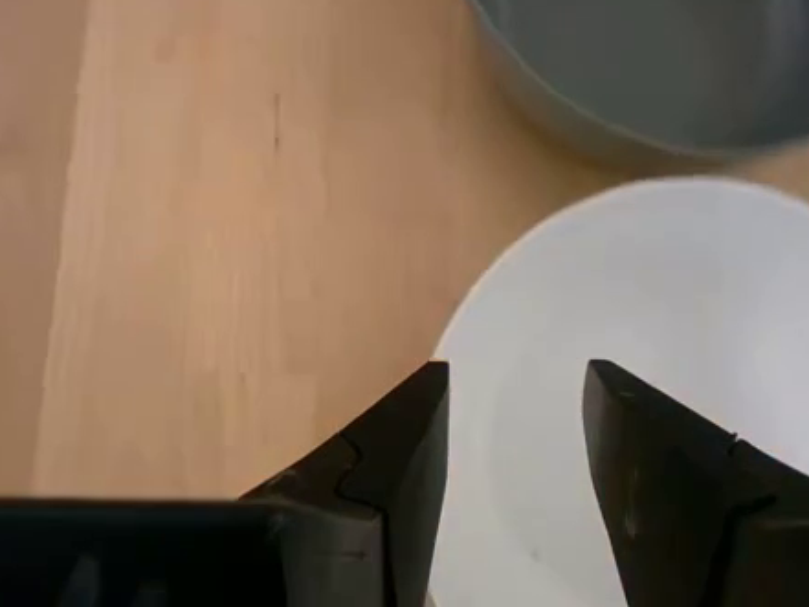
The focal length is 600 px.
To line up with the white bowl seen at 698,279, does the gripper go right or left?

right

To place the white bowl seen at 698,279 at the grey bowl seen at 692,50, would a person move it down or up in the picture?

up

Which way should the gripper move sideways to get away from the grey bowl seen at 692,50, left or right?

left

